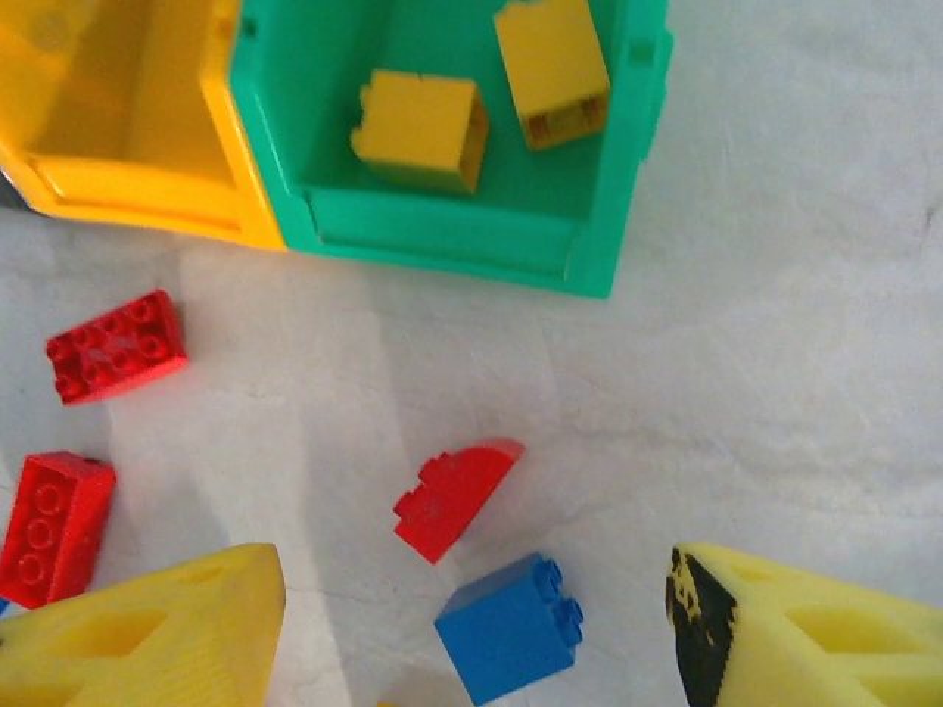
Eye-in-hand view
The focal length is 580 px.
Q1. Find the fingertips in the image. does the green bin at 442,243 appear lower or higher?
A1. higher

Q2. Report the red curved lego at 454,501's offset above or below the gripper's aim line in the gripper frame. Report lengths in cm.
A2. down by 6.1

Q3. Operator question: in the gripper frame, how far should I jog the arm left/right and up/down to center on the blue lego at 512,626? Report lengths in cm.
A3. right by 1.4; down by 9.5

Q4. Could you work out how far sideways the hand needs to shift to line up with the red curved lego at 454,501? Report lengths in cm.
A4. left by 0.5

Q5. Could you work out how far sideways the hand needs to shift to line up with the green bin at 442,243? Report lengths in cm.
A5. left by 1.0

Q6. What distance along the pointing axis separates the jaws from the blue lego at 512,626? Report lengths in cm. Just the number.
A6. 6.6

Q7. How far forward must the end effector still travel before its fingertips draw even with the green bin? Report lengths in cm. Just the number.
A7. 12.7

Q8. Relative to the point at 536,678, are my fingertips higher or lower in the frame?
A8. higher

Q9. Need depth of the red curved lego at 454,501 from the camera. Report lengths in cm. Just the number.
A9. 20.0

